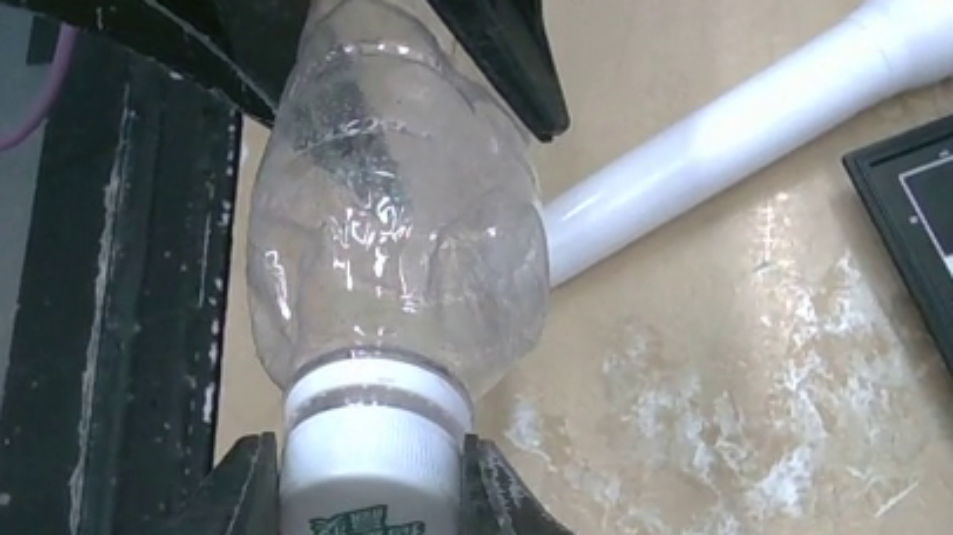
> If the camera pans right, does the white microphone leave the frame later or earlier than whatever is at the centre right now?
later
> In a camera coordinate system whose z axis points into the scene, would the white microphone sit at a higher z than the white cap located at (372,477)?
yes
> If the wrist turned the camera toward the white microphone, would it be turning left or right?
right
